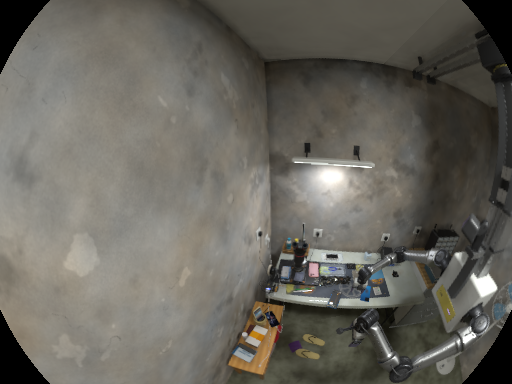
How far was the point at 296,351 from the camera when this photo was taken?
3.522ft

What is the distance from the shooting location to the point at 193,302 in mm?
549

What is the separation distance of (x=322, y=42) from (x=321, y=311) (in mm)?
2459

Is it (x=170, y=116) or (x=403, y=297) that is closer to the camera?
(x=170, y=116)

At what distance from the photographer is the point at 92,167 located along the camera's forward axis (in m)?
0.226

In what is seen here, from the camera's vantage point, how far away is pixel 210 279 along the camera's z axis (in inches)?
26.41

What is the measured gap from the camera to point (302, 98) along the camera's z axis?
114.7 centimetres

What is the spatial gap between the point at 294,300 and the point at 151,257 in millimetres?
1023

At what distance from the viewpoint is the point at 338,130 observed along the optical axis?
3.737ft

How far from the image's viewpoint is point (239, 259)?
0.965 meters

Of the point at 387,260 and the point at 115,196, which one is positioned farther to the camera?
the point at 387,260

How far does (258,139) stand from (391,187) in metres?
1.168

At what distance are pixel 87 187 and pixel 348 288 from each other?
4.945 ft

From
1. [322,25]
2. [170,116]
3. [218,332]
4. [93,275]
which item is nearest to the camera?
[93,275]

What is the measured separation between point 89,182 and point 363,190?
1.577 metres

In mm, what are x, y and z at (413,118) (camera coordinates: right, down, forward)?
(1265, -590, 850)

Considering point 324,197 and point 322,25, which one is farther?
point 324,197

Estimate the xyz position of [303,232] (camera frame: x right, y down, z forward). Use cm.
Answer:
(35.7, 30.4, 121.6)

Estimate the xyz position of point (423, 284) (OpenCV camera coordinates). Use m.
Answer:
(1.434, 0.792, 0.778)

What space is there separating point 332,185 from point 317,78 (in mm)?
874

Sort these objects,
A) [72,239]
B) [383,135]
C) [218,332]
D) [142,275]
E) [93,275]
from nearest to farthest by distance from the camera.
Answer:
[72,239], [93,275], [142,275], [218,332], [383,135]

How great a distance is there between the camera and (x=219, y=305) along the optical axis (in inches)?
29.29

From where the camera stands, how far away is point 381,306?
78.6 cm
